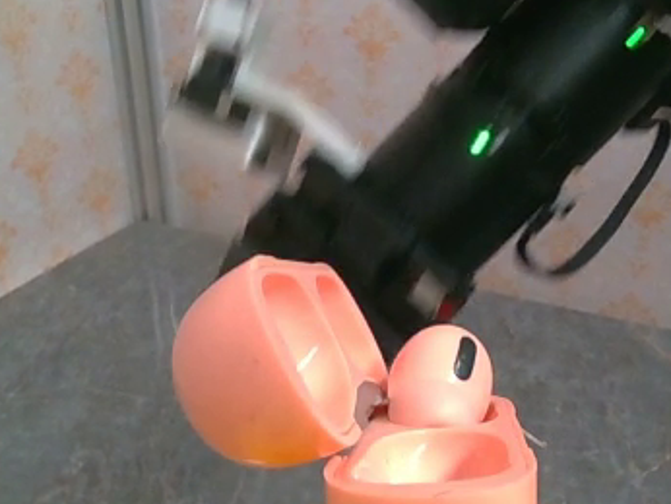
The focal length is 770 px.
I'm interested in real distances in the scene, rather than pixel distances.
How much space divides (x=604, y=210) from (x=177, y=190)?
0.48m

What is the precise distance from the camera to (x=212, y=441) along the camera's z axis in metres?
0.07

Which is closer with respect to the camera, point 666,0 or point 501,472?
point 501,472

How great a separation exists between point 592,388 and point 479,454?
543mm

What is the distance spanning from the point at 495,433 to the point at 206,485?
44.9 cm

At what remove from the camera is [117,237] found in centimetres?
83.9

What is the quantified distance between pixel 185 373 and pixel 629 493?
0.48 meters

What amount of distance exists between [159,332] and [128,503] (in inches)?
7.96

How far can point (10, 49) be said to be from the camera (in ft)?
2.39

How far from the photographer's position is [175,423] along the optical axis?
1.828ft

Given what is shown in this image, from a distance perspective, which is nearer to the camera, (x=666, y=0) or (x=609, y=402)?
(x=666, y=0)

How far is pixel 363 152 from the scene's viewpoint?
79.1 centimetres

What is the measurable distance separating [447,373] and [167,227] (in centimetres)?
79.7

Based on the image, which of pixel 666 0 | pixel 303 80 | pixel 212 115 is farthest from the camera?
pixel 303 80

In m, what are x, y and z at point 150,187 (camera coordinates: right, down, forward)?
(-0.208, -0.073, 0.902)

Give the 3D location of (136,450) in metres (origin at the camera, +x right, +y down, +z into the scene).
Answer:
(-0.133, 0.135, 0.532)

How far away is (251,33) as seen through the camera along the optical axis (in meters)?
0.26

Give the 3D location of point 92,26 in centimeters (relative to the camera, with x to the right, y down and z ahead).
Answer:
(-24.3, -22.8, 80.9)

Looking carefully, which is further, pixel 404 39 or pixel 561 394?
pixel 404 39

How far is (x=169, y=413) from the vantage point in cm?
56.7

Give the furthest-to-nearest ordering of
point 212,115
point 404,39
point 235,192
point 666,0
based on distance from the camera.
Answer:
point 235,192
point 404,39
point 212,115
point 666,0

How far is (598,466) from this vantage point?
1.650 ft

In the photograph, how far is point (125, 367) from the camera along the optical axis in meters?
0.62
